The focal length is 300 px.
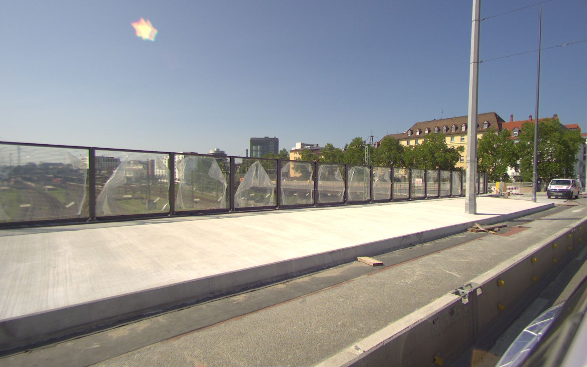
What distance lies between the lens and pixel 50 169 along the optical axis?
7.14 m

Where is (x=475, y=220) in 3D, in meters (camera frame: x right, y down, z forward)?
(6.28, 1.31, 10.24)

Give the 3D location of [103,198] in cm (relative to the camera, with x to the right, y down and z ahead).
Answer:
(-481, 45, 782)

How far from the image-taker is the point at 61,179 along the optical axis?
7.32 meters

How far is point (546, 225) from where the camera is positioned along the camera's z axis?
1033 cm

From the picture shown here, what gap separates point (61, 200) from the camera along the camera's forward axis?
24.0 ft

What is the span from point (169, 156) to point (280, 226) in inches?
155

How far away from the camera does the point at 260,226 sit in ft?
25.2

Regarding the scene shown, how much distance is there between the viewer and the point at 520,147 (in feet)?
237

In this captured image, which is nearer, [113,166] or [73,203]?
[73,203]

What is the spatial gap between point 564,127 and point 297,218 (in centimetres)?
9001

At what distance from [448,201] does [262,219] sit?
12.7 meters

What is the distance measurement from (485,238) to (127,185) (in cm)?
954

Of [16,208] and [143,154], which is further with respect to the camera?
[143,154]

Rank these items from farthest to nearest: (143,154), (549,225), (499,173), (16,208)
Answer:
1. (499,173)
2. (549,225)
3. (143,154)
4. (16,208)

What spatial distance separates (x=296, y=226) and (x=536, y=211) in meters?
14.8

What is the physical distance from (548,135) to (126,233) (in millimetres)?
88094

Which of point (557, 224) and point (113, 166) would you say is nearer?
point (113, 166)

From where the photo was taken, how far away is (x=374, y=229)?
307 inches

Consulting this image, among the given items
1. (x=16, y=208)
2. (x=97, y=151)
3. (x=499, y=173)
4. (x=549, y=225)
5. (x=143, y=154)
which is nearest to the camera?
(x=16, y=208)

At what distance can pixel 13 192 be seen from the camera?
22.2 ft

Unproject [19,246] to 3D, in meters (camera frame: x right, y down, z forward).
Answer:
(-4.60, 1.08, 5.16)

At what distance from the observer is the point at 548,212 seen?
1559 centimetres
